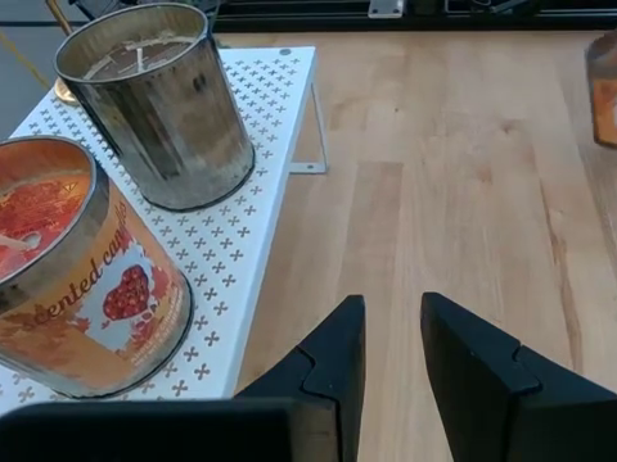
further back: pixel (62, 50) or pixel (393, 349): pixel (393, 349)
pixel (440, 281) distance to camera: 354mm
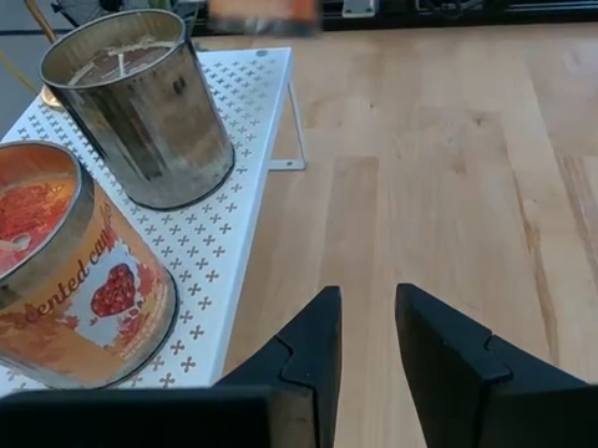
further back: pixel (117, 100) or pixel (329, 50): pixel (329, 50)
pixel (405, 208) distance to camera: 404mm
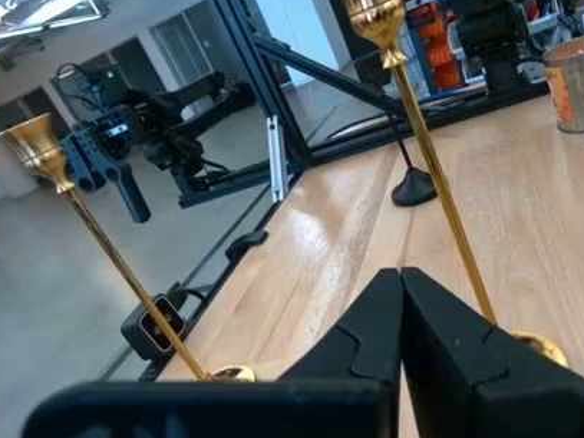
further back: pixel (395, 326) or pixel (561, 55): pixel (561, 55)
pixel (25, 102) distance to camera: 4471mm
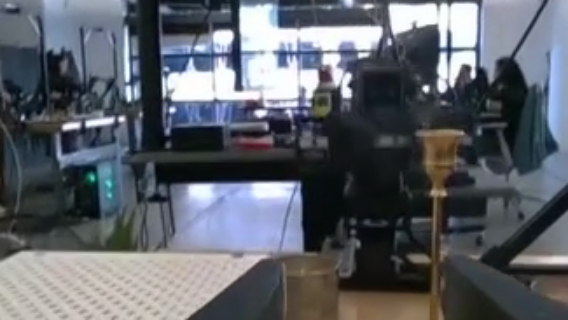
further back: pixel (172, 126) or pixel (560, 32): pixel (560, 32)
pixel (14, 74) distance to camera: 4801mm
